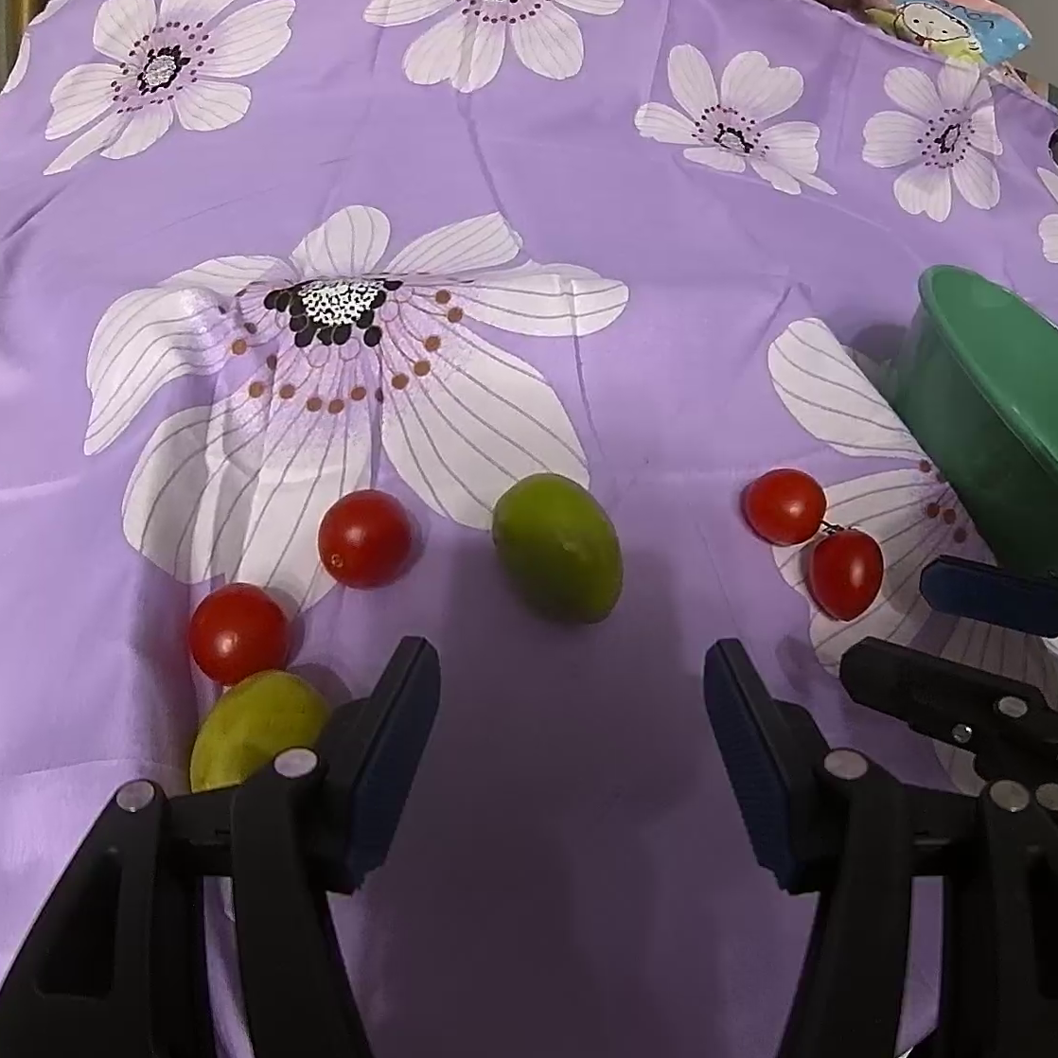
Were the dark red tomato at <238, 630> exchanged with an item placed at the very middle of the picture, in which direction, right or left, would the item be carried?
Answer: Left.
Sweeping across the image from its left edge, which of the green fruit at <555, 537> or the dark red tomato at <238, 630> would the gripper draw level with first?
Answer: The dark red tomato.
